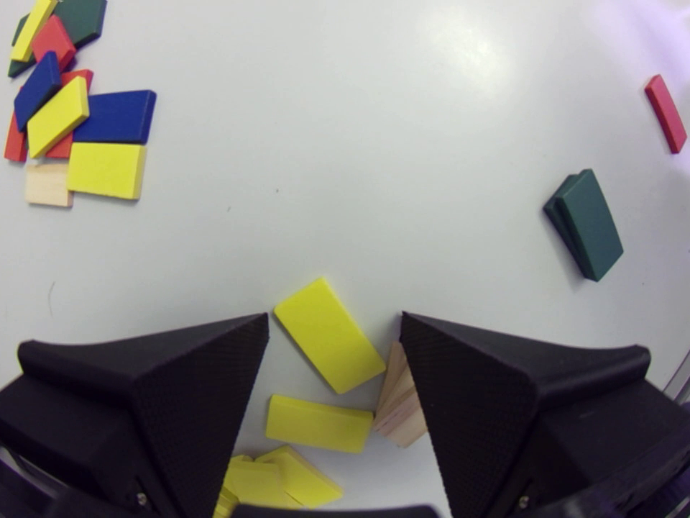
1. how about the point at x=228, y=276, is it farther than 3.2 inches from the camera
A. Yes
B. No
A.
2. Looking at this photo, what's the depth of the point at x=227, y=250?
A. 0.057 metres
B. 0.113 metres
B.
